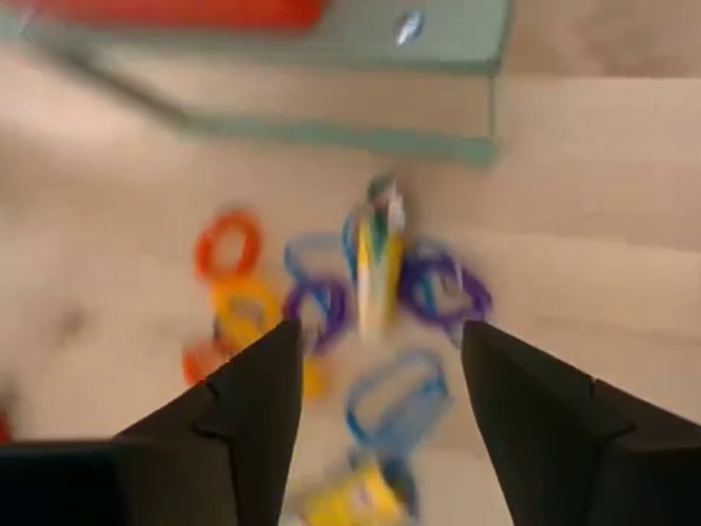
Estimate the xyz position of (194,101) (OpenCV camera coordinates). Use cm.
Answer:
(-11.6, -12.0, 35.2)

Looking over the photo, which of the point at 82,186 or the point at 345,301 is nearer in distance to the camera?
the point at 345,301

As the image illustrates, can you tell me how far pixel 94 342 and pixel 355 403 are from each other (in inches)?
8.81

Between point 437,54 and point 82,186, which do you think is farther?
point 82,186

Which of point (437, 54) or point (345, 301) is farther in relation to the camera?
point (345, 301)

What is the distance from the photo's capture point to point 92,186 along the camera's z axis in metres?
0.382

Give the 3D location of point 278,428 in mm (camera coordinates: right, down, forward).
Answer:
(-12, 28, 79)

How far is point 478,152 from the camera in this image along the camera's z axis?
289mm

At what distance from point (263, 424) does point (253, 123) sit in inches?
11.79

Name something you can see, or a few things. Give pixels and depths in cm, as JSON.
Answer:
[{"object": "pack", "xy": [378, 260], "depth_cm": 27.9}]

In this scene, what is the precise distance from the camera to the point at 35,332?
0.401 m

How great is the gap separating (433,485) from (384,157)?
0.211 metres

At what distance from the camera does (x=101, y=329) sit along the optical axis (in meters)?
0.378

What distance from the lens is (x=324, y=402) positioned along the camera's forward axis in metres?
0.320

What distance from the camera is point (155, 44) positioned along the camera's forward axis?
0.180 metres

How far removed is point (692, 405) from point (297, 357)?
26.4 cm

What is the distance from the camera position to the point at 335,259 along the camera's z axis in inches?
12.51

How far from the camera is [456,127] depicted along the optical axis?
294mm
